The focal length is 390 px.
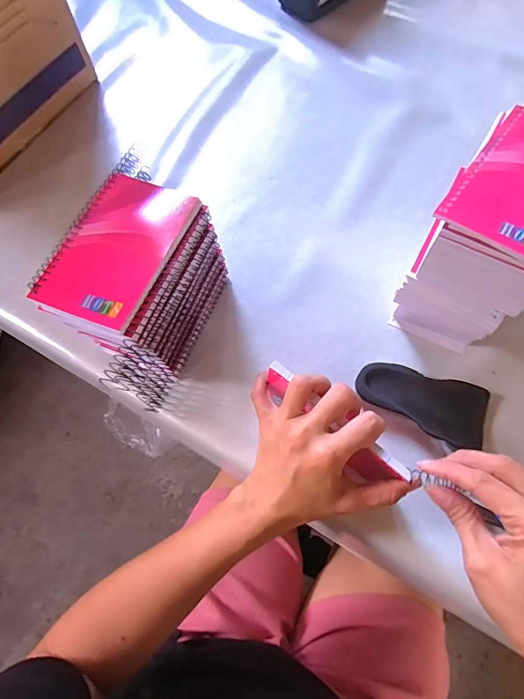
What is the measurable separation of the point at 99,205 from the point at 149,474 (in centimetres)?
94.4

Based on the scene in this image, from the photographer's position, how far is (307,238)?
456 millimetres

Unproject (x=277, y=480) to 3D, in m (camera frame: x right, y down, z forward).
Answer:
(0.011, 0.098, 0.293)

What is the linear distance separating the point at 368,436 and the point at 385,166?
0.372 meters

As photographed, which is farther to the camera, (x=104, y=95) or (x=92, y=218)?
(x=104, y=95)

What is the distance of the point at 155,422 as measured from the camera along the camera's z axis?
362mm

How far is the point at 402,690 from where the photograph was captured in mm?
386

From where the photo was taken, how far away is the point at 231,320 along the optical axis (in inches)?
16.46

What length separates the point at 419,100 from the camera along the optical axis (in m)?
0.533

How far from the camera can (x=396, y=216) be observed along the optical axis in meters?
0.468

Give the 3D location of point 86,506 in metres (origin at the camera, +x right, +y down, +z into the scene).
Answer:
(-0.489, 0.437, 1.102)

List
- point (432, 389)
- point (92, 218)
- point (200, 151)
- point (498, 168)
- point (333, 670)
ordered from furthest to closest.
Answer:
1. point (200, 151)
2. point (333, 670)
3. point (432, 389)
4. point (92, 218)
5. point (498, 168)

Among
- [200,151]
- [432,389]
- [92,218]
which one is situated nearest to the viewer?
[92,218]

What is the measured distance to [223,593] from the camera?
17.06 inches

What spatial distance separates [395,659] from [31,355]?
1.186 meters

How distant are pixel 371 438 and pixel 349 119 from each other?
45.0 cm

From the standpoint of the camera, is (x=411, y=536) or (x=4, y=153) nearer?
(x=411, y=536)

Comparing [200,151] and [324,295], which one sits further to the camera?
[200,151]

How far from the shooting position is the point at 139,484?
111.3 centimetres

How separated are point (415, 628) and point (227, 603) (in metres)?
0.207

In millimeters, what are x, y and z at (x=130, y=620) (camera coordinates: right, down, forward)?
(-97, 199, 289)

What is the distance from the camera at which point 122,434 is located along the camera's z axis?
2.709 ft

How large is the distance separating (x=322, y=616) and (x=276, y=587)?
0.060 m
